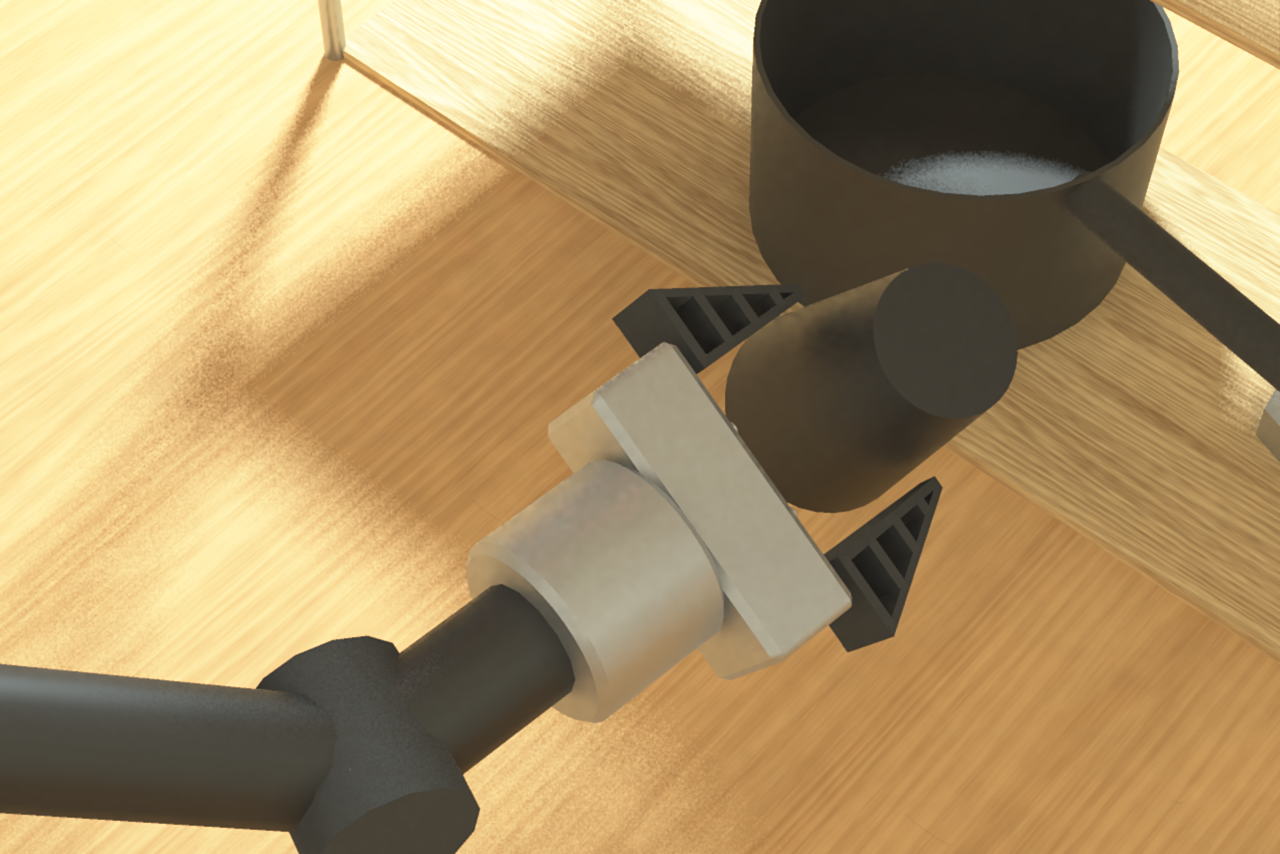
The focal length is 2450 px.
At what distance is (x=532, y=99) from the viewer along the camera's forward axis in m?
1.288

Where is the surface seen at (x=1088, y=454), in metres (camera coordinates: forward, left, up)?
(1.148, -0.210, -0.013)

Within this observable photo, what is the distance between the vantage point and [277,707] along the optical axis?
2.370 feet

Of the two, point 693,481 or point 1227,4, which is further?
point 1227,4

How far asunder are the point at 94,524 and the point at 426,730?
1.423ft

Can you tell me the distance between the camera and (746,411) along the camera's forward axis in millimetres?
866

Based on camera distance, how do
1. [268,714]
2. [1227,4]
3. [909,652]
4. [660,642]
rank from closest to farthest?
[268,714], [660,642], [1227,4], [909,652]

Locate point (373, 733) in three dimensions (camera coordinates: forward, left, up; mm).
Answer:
(727, 79, -91)

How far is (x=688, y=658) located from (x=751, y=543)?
30.5 cm

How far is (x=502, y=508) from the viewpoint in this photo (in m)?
1.135

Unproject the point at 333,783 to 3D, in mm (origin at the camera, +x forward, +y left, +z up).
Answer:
(720, 90, -105)

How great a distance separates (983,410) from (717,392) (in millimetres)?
382

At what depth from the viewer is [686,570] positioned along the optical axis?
0.769 m

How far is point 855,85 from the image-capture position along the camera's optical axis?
129.0 centimetres

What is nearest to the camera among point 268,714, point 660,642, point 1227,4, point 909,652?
point 268,714

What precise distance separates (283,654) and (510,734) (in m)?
0.342

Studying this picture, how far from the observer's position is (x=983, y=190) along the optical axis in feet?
4.085

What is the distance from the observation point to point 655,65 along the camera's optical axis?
130.4 cm

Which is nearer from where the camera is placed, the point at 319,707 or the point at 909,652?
the point at 319,707

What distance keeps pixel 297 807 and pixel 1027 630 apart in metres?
0.465

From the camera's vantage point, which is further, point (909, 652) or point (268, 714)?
point (909, 652)

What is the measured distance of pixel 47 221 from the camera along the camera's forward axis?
4.074 feet

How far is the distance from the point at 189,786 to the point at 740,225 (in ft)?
1.967
